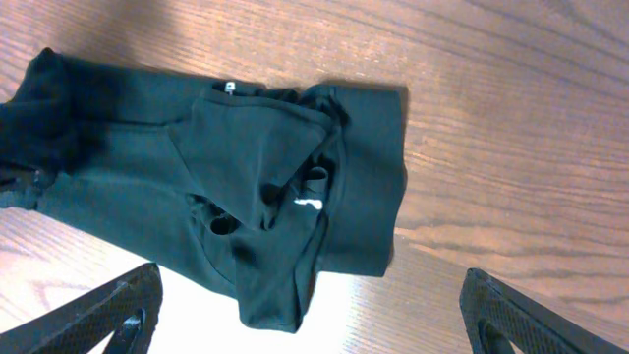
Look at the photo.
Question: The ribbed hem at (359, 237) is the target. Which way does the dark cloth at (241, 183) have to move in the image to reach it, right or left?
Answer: right

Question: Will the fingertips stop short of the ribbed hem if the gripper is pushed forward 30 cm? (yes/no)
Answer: no

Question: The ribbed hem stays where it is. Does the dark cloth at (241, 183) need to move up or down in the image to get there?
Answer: down

